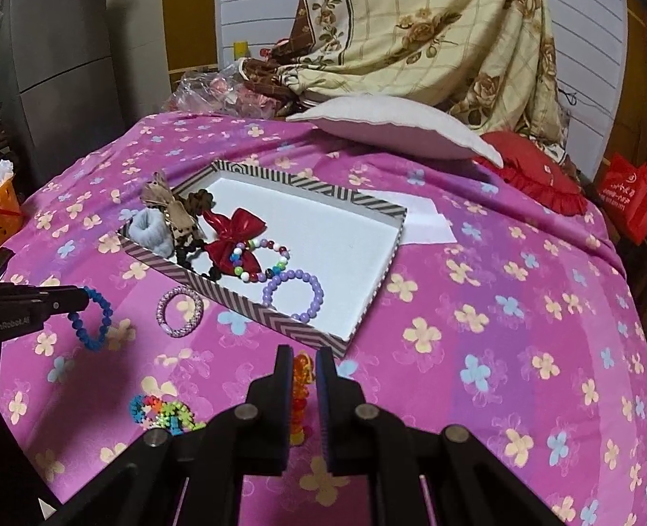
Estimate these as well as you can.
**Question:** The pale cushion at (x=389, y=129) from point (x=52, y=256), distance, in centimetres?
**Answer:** 64.9cm

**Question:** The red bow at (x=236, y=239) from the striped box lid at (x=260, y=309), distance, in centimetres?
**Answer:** 12.4cm

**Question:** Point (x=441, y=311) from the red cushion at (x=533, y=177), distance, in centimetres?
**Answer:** 50.1cm

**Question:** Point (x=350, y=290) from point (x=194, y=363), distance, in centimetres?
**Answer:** 18.2cm

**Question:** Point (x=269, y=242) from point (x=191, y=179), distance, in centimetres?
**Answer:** 19.7cm

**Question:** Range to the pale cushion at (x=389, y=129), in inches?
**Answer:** 20.2in

